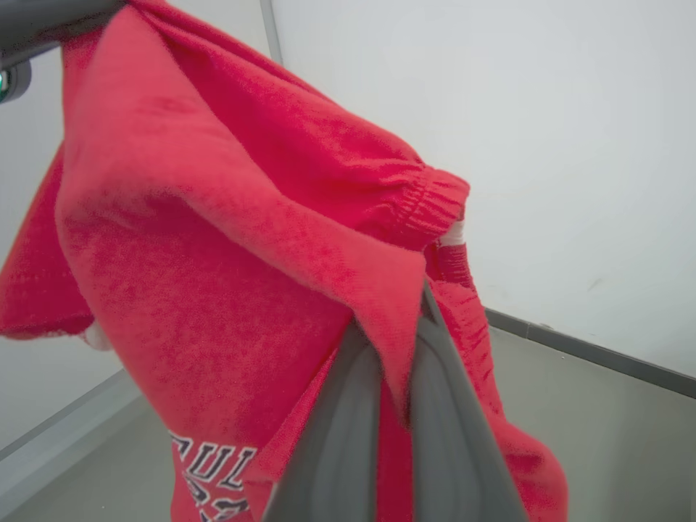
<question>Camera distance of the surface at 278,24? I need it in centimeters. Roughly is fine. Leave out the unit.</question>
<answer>85</answer>
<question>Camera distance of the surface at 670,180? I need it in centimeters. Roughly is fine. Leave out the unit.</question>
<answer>50</answer>
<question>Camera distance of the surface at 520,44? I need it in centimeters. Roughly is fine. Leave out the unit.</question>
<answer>56</answer>
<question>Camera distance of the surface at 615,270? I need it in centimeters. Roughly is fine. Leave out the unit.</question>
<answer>61</answer>
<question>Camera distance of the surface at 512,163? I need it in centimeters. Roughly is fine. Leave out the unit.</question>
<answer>65</answer>
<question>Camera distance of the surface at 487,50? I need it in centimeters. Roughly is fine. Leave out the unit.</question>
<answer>59</answer>
